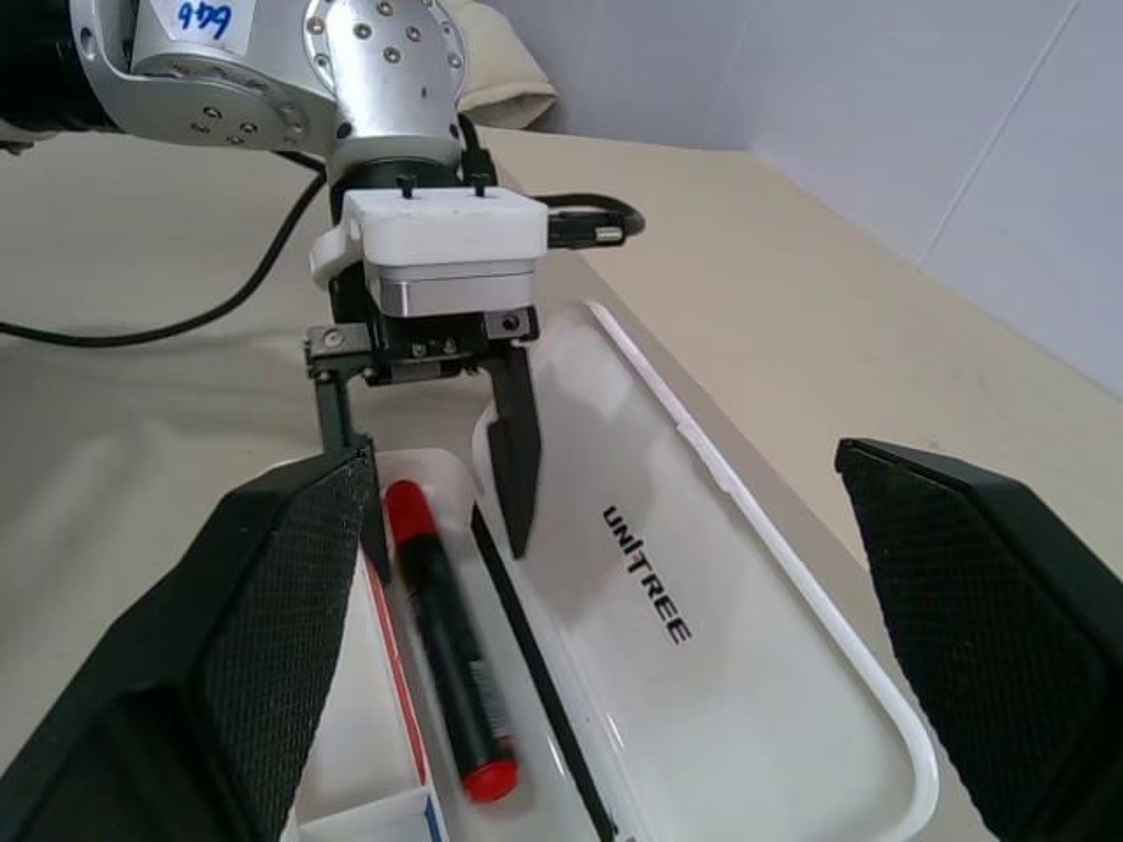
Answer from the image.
> Shove the lid seen at (734, 714) away from the red marker seen at (474, 720): does it go right or left in this picture?
Right.
> Is the x-value of the lid seen at (734, 714) larger than that of the red marker seen at (474, 720) in the image?
Yes.
